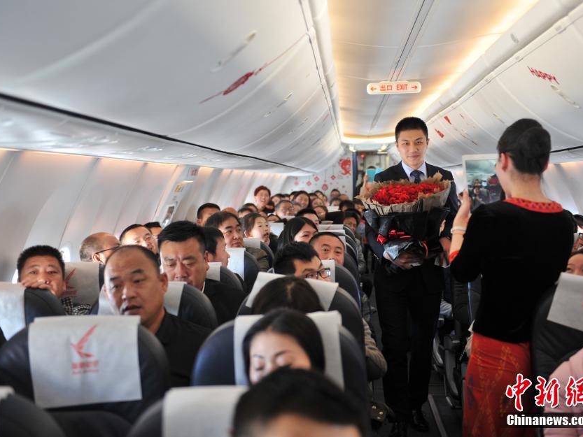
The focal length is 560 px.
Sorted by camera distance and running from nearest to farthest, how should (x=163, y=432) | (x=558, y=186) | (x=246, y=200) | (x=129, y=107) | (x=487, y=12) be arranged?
(x=163, y=432) < (x=129, y=107) < (x=487, y=12) < (x=558, y=186) < (x=246, y=200)

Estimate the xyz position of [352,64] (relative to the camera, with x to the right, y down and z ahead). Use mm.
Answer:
(905, -2288, 8341)

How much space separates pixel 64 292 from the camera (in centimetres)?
399

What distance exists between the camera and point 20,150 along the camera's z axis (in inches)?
191

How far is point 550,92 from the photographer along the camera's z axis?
5412 millimetres

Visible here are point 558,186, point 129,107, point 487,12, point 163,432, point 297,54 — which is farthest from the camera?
point 558,186

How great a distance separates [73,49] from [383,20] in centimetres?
449

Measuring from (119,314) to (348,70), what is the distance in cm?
690

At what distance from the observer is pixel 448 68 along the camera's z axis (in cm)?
878

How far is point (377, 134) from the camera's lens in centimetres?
1975

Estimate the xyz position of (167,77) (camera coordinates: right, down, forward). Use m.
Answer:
(-0.68, -0.77, 3.08)

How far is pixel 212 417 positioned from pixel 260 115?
15.6 ft

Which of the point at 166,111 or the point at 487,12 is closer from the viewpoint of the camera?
the point at 166,111

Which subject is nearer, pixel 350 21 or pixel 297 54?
pixel 297 54

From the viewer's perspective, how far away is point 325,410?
119 centimetres

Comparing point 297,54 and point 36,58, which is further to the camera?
point 297,54

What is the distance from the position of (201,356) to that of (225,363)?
95 mm

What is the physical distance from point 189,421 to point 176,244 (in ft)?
7.66

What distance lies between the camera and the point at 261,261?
549cm

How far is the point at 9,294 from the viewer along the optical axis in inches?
123

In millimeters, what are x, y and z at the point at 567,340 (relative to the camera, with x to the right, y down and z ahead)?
(1255, 556, 2536)

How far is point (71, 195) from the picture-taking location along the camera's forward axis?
632cm

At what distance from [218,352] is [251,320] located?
17cm
